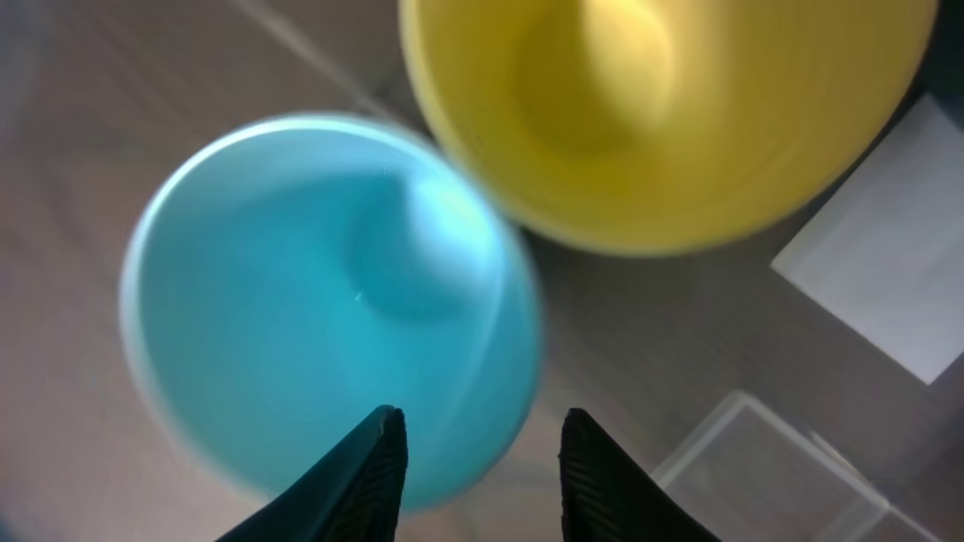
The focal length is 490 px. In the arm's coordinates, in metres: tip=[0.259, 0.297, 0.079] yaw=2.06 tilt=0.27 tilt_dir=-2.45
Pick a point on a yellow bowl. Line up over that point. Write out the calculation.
Yellow bowl: at (651, 121)
Spot straight below the gripper: (492, 324)
Offset right in the picture ≈ 0.051 m
Offset up in the picture ≈ 0.073 m
Picture right, in the arm's axes = (cos(yaw), sin(yaw)) = (cos(2.06), sin(2.06)) = (-0.470, 0.883)
Picture up, in the arm's axes = (-sin(yaw), cos(yaw)) = (-0.883, -0.470)
Move = offset right × picture right + offset up × picture up = 0.051 × (-0.470, 0.883) + 0.073 × (-0.883, -0.470) = (-0.088, 0.011) m
New position = tip + move = (0.259, 0.297) + (-0.088, 0.011) = (0.171, 0.308) m
Length of the move = √((-0.088)² + 0.011²) = 0.089 m
Lined up to begin with (within 0.02 m)? 0.089 ≥ 0.02, so no
